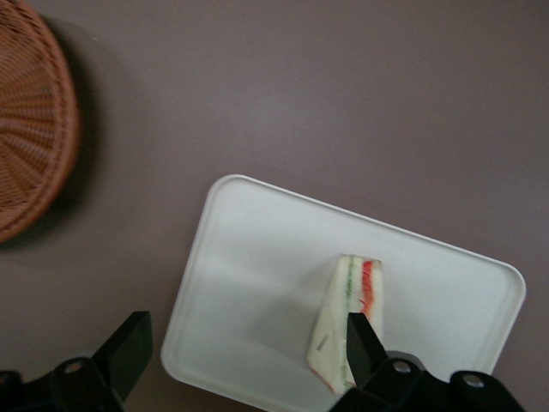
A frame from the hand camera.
1. Report the depth value at the surface at 112,225. Give it in inches. Leave out the unit.
15.8
2. Camera-to-surface at 22,183 range, in inches? Leave out the unit.
15.2
3. Roughly how far is the surface at 323,348 from the surface at 22,183 in the actual scene, in inches? Leave out the unit.
15.8
